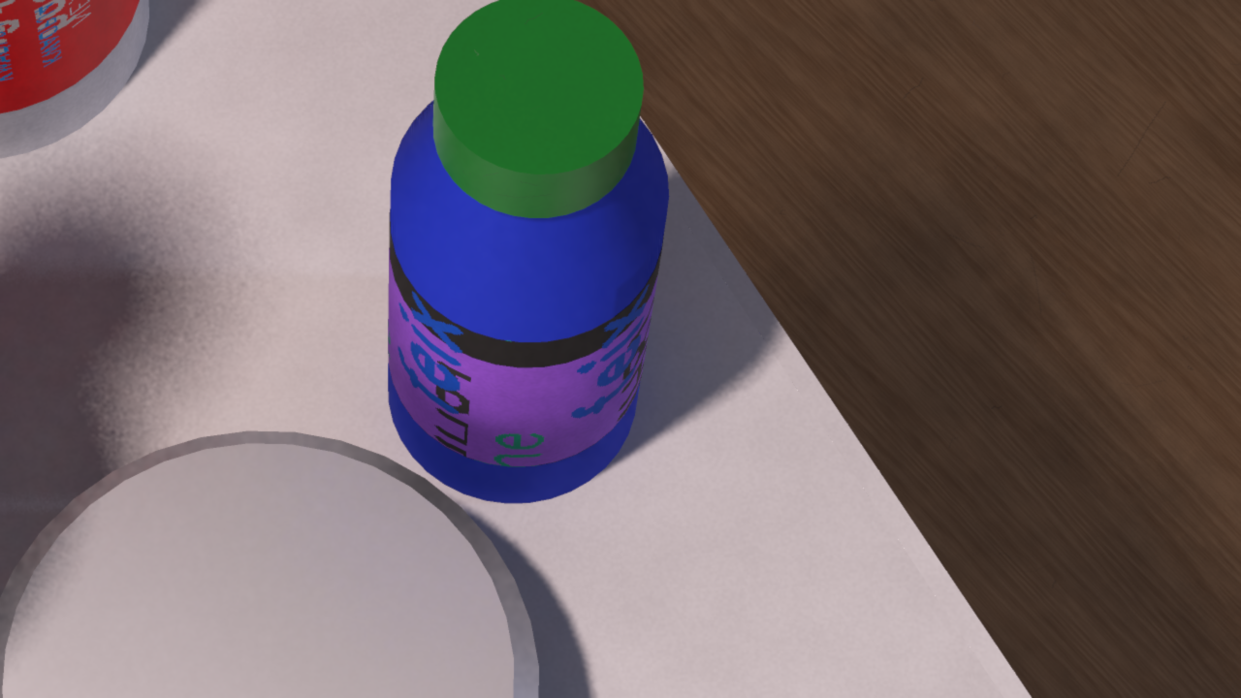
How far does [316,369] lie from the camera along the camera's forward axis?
59.9 cm

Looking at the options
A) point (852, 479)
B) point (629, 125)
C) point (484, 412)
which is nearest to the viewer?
point (629, 125)

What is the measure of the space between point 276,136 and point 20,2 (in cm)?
6.2

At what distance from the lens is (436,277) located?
1.734 ft

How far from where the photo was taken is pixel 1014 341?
2.09 m

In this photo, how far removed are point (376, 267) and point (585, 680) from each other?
83mm

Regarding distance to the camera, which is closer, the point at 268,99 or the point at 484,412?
the point at 484,412

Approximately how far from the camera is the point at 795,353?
1.988 ft

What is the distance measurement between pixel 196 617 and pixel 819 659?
0.348ft

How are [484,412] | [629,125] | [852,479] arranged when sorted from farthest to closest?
[852,479] > [484,412] > [629,125]

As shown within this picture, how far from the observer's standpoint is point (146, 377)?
596 millimetres

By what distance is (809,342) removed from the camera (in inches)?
82.07

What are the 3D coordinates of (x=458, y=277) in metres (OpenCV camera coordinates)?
(-0.024, -0.011, 0.526)

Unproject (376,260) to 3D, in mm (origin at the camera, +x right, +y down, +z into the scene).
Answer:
(-42, -15, 609)

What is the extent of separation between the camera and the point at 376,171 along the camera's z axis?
61.6 centimetres

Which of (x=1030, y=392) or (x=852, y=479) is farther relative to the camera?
(x=1030, y=392)

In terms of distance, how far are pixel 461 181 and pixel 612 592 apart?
9.8 centimetres

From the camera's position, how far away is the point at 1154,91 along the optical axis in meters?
2.18

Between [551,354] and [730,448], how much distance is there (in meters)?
0.07

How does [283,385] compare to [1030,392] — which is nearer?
[283,385]

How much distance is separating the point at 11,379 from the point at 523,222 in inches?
4.72

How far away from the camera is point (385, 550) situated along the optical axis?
1.795 ft

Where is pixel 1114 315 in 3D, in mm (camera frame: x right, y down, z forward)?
(293, -20, 2106)
